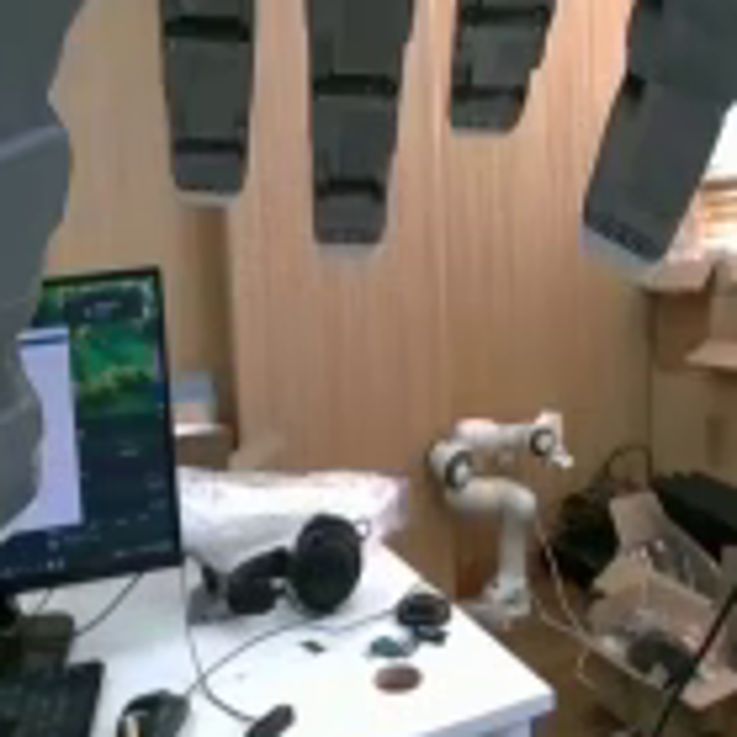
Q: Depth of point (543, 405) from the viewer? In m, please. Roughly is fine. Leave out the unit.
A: 3.11
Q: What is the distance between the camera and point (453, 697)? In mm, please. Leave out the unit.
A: 834
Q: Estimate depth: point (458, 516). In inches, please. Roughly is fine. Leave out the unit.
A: 116
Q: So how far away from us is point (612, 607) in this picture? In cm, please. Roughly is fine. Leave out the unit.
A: 222
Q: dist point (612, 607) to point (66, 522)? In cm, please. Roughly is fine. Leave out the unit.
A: 174
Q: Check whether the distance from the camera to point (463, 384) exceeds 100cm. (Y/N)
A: Y
